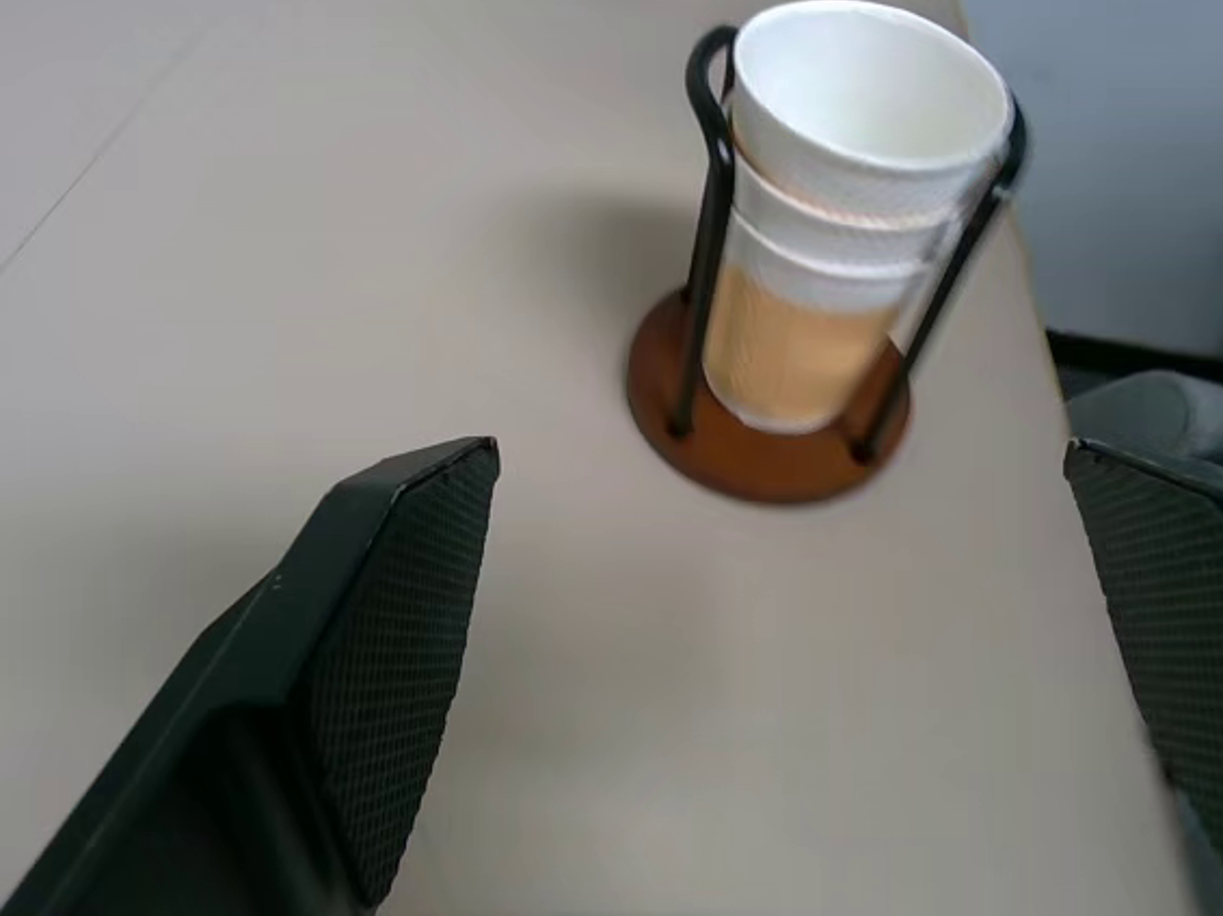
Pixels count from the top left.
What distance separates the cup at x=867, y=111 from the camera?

243 mm

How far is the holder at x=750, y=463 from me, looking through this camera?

292 mm

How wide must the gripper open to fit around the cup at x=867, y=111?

71 mm

